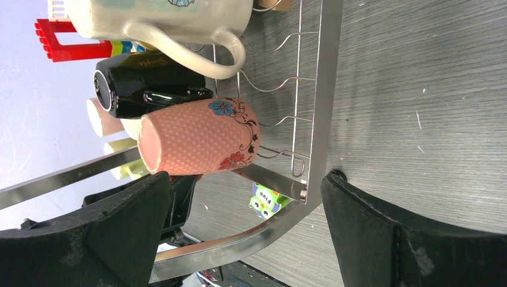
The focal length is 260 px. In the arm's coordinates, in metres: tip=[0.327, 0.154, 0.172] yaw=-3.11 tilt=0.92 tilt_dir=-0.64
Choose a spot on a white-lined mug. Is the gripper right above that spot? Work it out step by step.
White-lined mug: at (164, 23)
Spot straight below the gripper: (363, 125)
Error right in the image ≈ -0.112 m
Error up in the image ≈ 0.090 m
Image right, in the arm's axes = (cos(yaw), sin(yaw)) = (cos(-3.11), sin(-3.11)) = (-1.000, -0.032)
Image up, in the arm's axes = (-sin(yaw), cos(yaw)) = (0.032, -1.000)
Move = error right × image right + error up × image up = -0.112 × (-1.000, -0.032) + 0.090 × (0.032, -1.000) = (0.115, -0.086) m
New position = tip + move = (0.327, 0.154) + (0.115, -0.086) = (0.442, 0.068) m
Distance to move = √(0.115² + (-0.086)²) = 0.144 m
Lined up (within 0.02 m)? 0.144 ≥ 0.02, so no
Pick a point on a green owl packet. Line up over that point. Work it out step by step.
Green owl packet: at (268, 201)
Spot straight below the gripper: (363, 125)
Error right in the image ≈ -0.111 m
Error up in the image ≈ -0.132 m
Image right, in the arm's axes = (cos(yaw), sin(yaw)) = (cos(-3.11), sin(-3.11)) = (-1.000, -0.032)
Image up, in the arm's axes = (-sin(yaw), cos(yaw)) = (0.032, -1.000)
Move = error right × image right + error up × image up = -0.111 × (-1.000, -0.032) + (-0.132) × (0.032, -1.000) = (0.107, 0.136) m
New position = tip + move = (0.327, 0.154) + (0.107, 0.136) = (0.434, 0.290) m
Distance to move = √(0.107² + 0.136²) = 0.173 m
Lined up before moving (within 0.02 m)? 0.173 ≥ 0.02, so no
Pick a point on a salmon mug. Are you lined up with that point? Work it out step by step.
Salmon mug: at (198, 140)
Spot straight below the gripper: (363, 125)
Error right in the image ≈ -0.094 m
Error up in the image ≈ -0.008 m
Image right, in the arm's axes = (cos(yaw), sin(yaw)) = (cos(-3.11), sin(-3.11)) = (-1.000, -0.032)
Image up, in the arm's axes = (-sin(yaw), cos(yaw)) = (0.032, -1.000)
Move = error right × image right + error up × image up = -0.094 × (-1.000, -0.032) + (-0.008) × (0.032, -1.000) = (0.094, 0.011) m
New position = tip + move = (0.327, 0.154) + (0.094, 0.011) = (0.421, 0.165) m
Distance to move = √(0.094² + 0.011²) = 0.095 m
Lined up (within 0.02 m)? 0.095 ≥ 0.02, so no
